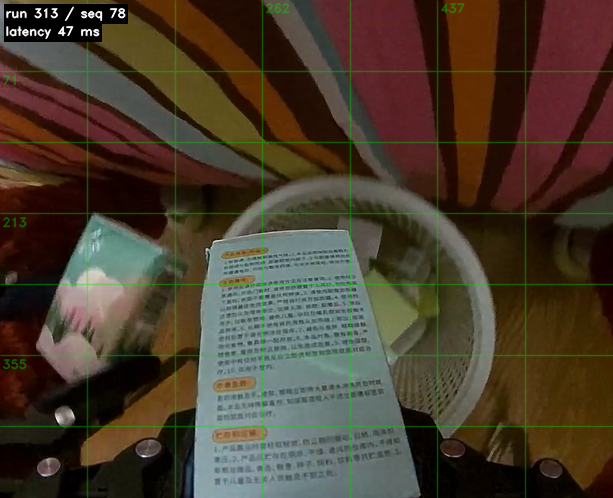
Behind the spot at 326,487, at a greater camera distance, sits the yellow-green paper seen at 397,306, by 296 mm.
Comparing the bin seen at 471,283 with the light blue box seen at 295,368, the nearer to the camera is the light blue box.
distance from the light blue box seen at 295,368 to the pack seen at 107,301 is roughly 88 mm
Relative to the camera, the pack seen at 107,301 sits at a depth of 125 mm.
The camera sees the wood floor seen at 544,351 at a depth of 401 mm.
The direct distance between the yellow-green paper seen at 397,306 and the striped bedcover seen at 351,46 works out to 309 mm.
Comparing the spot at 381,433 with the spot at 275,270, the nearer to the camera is the spot at 381,433.
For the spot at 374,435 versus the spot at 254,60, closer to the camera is the spot at 374,435.
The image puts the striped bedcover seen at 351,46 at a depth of 87 mm.
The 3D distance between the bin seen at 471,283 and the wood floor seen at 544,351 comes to 309 mm.
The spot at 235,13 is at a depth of 79 mm.
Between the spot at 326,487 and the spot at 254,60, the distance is 123 mm.
